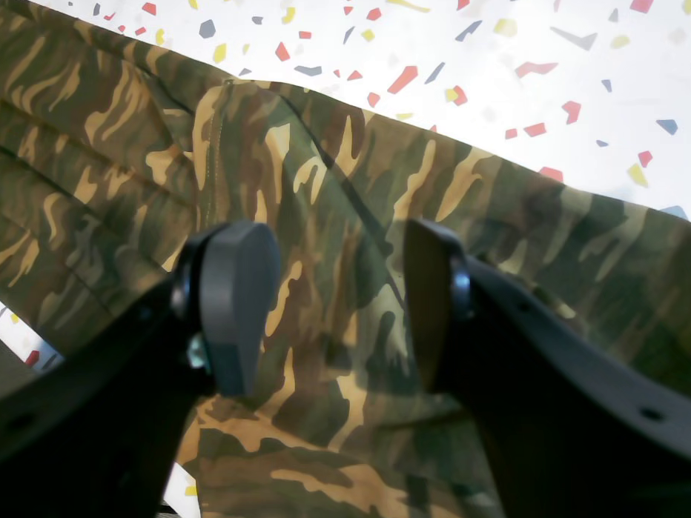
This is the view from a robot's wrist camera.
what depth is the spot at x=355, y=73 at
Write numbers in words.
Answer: Twenty-six centimetres.
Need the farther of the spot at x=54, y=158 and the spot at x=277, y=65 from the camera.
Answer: The spot at x=54, y=158.
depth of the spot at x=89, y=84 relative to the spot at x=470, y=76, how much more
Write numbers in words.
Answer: Eight centimetres.
